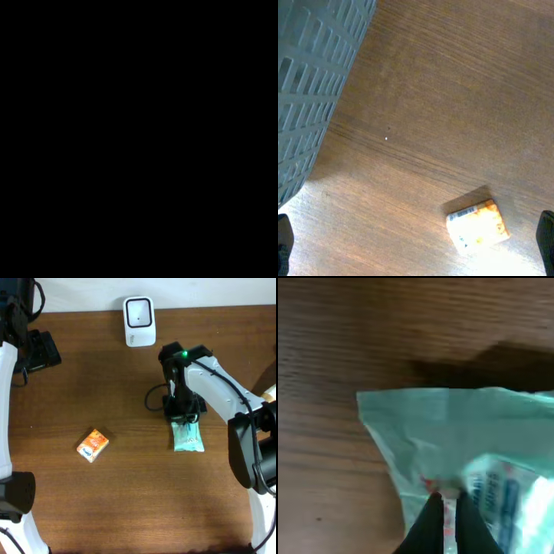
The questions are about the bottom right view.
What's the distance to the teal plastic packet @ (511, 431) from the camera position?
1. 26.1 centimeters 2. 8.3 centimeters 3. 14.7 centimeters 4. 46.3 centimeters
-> 2. 8.3 centimeters
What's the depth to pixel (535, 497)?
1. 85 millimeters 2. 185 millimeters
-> 1. 85 millimeters
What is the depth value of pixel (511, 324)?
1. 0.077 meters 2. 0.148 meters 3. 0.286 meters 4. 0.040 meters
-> 1. 0.077 meters
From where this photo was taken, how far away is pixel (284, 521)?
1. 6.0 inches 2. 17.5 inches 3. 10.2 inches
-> 1. 6.0 inches
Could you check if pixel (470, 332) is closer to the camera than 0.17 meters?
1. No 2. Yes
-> 2. Yes
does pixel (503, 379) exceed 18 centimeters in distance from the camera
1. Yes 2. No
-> 2. No
